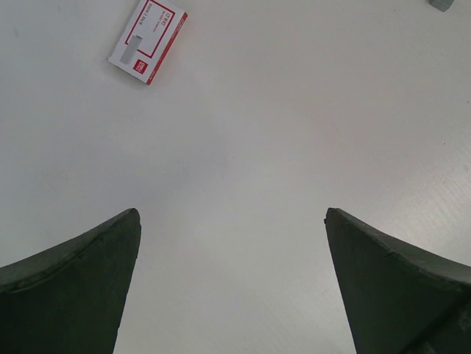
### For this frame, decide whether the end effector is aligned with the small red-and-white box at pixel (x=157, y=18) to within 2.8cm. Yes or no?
no

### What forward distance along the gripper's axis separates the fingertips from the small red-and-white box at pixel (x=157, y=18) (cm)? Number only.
19.3

